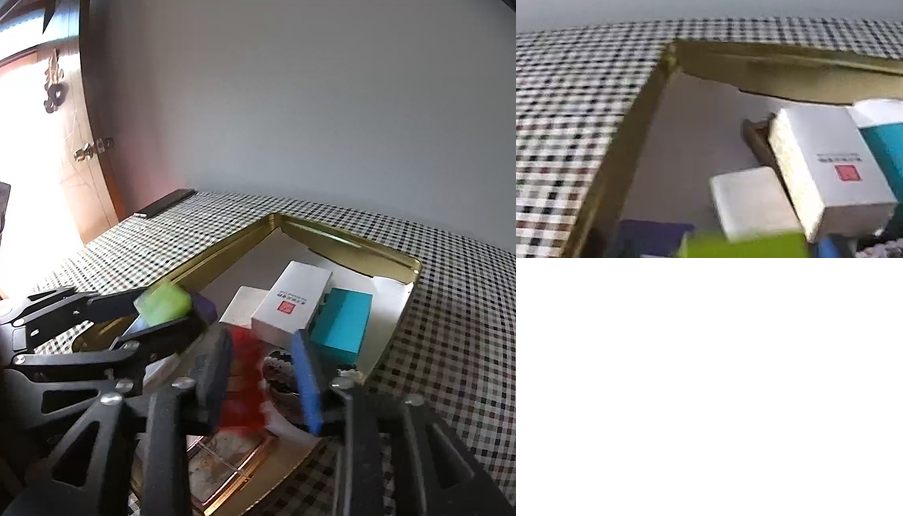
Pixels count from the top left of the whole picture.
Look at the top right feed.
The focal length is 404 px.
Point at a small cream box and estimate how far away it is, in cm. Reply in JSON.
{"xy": [750, 202], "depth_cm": 20.1}
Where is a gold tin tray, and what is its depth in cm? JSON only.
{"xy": [635, 139], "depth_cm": 23.2}
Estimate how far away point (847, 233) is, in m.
0.186
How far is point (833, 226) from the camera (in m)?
0.180
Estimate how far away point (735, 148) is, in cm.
26.3
